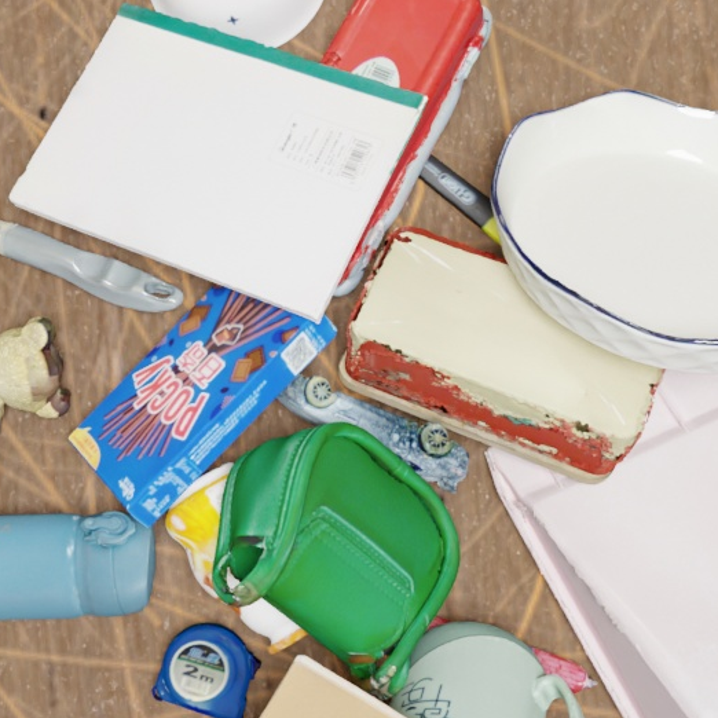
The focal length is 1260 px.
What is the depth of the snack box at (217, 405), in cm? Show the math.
Opposite edges: (326, 317), (131, 515)
Real span ≈ 16.3 cm
Span in the image = √((326 − 131)² + (515 − 317)²) = 278 px
Distance from the camera = focal length × real span / span in the image = 1260 × 16.3 / 278 = 73.9 cm
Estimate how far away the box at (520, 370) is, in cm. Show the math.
Opposite edges: (359, 297), (650, 411)
Real span ≈ 17.5 cm
Span in the image = √((650 − 359)² + (411 − 297)²) = 313 px
Distance from the camera = focal length × real span / span in the image = 1260 × 17.5 / 313 = 70.4 cm
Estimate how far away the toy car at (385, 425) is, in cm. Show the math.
Opposite edges: (291, 382), (467, 473)
Real span ≈ 11.6 cm
Span in the image = √((467 − 291)² + (473 − 382)²) = 198 px
Distance from the camera = focal length × real span / span in the image = 1260 × 11.6 / 198 = 73.8 cm
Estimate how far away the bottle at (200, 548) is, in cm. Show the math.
Opposite edges: (197, 478), (274, 653)
Real span ≈ 11.1 cm
Span in the image = √((274 − 197)² + (653 − 478)²) = 191 px
Distance from the camera = focal length × real span / span in the image = 1260 × 11.1 / 191 = 73.2 cm
